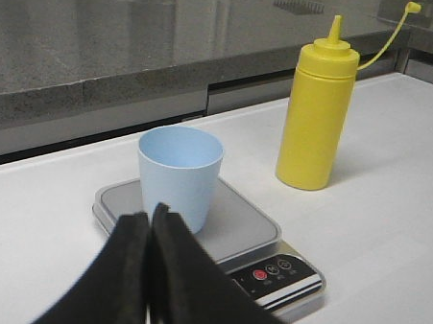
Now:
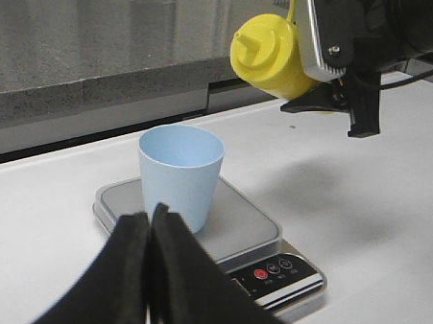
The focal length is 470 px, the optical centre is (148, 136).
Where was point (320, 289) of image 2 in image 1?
[319, 290]
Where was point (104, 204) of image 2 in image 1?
[103, 205]
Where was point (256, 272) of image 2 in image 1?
[255, 273]
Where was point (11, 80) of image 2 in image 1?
[11, 81]
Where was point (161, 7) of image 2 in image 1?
[161, 8]
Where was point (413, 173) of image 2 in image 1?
[412, 174]
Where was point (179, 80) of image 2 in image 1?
[178, 81]
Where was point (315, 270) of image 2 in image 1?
[314, 271]
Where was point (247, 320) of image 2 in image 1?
on the gripper
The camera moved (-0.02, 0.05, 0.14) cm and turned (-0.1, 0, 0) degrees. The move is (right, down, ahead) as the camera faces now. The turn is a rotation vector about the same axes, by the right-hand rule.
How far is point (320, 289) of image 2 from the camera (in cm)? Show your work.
Match in image 1: (319, 290)
Lens distortion: small
Corrected for the turn = (319, 290) rotated by (0.1, 0, 0) degrees = (319, 289)
Shift in x = 319 - 320 = -1 px, too small to triangulate
Estimated depth ≈ 40.2 cm
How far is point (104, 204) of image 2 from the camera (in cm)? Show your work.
Match in image 1: (103, 205)
Lens distortion: small
Corrected for the turn = (103, 205) rotated by (0.1, 0, 0) degrees = (103, 204)
Shift in x = 103 - 104 = -1 px, too small to triangulate
Estimated depth ≈ 46.5 cm
